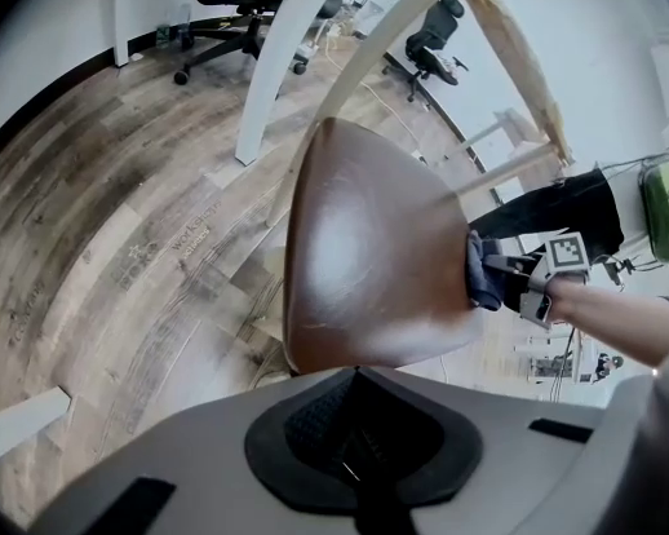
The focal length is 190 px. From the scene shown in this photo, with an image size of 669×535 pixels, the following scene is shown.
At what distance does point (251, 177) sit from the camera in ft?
1.970

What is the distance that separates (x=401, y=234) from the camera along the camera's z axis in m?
0.242

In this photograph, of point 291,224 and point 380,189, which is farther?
point 380,189

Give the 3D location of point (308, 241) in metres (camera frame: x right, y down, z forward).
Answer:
(-0.025, -0.025, 0.182)

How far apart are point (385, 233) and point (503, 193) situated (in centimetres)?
324.8

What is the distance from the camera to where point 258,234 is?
57.6 centimetres

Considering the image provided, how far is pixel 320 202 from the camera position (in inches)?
7.79

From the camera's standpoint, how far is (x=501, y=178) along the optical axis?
309 mm

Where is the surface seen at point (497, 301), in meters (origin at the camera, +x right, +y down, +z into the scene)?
(0.316, 0.065, 0.301)

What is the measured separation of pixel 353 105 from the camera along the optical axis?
3.258 feet

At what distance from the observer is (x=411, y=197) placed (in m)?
0.277

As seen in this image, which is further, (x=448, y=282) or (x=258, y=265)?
(x=258, y=265)

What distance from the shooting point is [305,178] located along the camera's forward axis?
0.201 meters

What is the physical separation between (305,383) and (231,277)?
503 millimetres

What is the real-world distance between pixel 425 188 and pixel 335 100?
0.202 metres

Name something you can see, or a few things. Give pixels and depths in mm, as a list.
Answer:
- blue-grey cloth (486, 275): 320 mm

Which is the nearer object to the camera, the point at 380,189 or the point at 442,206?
the point at 380,189

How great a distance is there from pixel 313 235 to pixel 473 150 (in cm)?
303.5
